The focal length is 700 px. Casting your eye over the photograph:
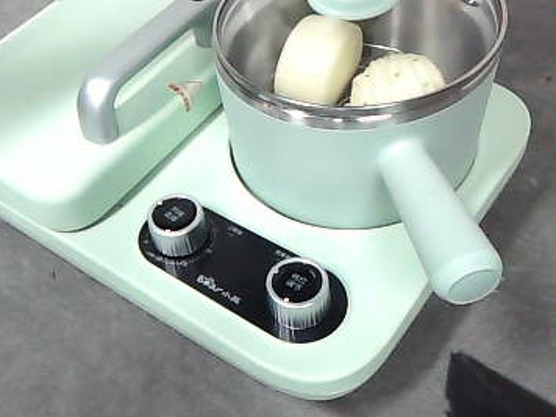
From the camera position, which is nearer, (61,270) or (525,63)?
(61,270)

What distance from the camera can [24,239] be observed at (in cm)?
49.1

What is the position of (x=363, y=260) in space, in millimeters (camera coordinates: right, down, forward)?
(47, 29, 395)

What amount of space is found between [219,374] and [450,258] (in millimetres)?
167

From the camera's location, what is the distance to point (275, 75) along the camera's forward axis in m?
0.421

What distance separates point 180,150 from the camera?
46.2 cm

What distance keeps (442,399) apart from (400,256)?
0.082 meters

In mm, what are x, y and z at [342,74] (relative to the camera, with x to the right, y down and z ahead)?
(37, -78, 416)

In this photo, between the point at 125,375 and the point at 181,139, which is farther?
the point at 181,139

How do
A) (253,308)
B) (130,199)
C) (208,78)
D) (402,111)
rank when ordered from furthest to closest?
(208,78), (130,199), (253,308), (402,111)

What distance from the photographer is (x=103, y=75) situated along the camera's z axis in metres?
0.412

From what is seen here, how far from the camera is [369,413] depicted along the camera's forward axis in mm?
394

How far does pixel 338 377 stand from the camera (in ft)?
1.153

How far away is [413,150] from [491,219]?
0.145 metres

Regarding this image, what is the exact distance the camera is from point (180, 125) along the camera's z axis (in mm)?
456

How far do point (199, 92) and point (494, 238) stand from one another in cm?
21.3

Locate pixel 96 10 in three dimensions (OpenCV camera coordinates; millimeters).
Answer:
(-134, -147, 511)

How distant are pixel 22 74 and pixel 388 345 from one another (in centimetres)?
29.9

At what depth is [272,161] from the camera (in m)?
0.389

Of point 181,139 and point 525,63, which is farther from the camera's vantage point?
point 525,63

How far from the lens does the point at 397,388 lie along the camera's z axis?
40.3cm

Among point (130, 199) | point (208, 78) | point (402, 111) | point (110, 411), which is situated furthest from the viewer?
point (208, 78)

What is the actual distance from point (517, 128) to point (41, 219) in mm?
299
